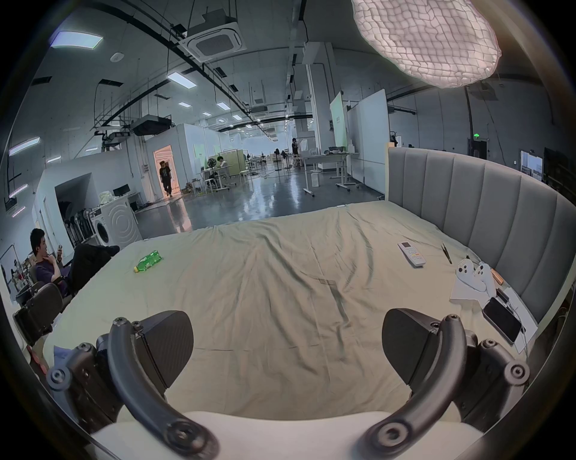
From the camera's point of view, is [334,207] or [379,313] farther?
[334,207]

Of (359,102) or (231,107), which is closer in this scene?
(359,102)

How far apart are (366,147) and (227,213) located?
2.95 metres

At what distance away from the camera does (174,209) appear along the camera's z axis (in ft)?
14.03

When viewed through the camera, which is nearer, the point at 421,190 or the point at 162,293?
the point at 162,293

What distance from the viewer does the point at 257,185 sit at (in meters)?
5.04

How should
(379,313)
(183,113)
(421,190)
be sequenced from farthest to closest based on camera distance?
(183,113), (421,190), (379,313)

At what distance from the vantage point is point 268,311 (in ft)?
1.31

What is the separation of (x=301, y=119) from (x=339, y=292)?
7.57 m

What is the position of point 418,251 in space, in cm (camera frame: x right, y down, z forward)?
(46.5, 7.7, 49.2)

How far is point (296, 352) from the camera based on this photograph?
0.29 meters

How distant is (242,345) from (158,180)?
8213 millimetres

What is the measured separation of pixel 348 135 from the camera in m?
3.25

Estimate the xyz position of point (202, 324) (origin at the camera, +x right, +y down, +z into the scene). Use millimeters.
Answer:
(-227, 249, 367)

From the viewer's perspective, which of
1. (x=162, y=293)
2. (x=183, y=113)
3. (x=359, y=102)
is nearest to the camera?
(x=162, y=293)

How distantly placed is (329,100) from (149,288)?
6.51 meters

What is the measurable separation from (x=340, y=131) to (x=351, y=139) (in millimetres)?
352

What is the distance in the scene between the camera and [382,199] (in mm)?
2437

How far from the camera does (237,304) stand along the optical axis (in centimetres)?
43.0

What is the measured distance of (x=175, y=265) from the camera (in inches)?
25.50

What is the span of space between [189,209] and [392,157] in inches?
173.01

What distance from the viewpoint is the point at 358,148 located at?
128.20 inches

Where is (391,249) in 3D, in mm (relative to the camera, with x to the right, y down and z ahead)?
(378, 70, 551)
